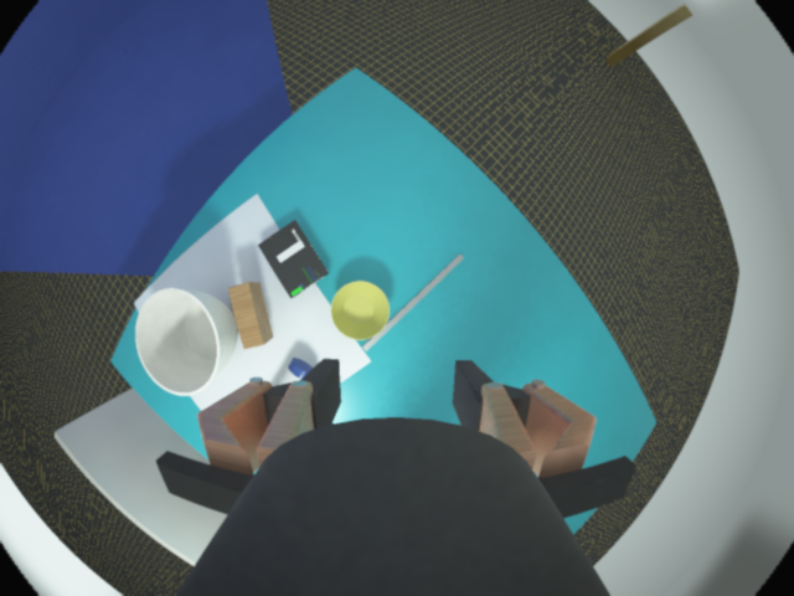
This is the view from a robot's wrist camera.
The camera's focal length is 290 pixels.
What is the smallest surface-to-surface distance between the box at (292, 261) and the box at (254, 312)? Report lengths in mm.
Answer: 33 mm
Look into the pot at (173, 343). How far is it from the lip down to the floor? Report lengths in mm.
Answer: 118 mm
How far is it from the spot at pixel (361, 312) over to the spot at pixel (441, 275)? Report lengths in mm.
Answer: 148 mm
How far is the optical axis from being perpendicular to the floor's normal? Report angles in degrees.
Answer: 79 deg
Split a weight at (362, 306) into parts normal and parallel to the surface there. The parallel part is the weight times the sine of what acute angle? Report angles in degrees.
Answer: 0 deg
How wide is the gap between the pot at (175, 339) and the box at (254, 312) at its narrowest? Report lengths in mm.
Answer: 9 mm
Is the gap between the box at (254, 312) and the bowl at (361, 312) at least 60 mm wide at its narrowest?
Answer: yes
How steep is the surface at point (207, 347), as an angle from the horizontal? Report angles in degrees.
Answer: 0 deg
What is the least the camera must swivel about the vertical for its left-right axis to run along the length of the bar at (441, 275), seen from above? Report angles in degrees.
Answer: 43 deg
